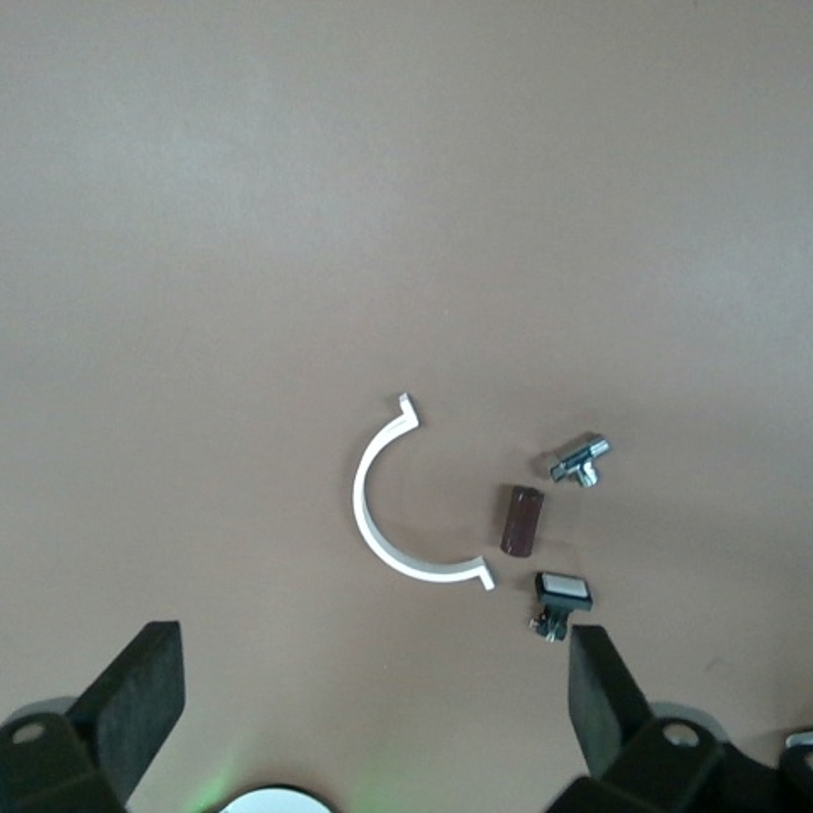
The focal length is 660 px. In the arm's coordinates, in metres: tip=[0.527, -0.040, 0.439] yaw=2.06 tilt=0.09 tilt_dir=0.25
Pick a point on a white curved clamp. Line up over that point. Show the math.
White curved clamp: at (405, 422)
Going straight down, the gripper lands at: (415, 397)
Gap right in the image ≈ -0.009 m
Gap up in the image ≈ -0.020 m
Image right, in the arm's axes = (cos(yaw), sin(yaw)) = (cos(2.06), sin(2.06)) = (-0.470, 0.883)
Image up, in the arm's axes = (-sin(yaw), cos(yaw)) = (-0.883, -0.470)
Move = gap right × image right + gap up × image up = -0.009 × (-0.470, 0.883) + (-0.020) × (-0.883, -0.470) = (0.022, 0.001) m
New position = tip + move = (0.527, -0.040) + (0.022, 0.001) = (0.549, -0.039) m
Length of the move = √(0.022² + 0.001²) = 0.022 m
Lined up to begin with (within 0.02 m)? 0.022 ≥ 0.02, so no
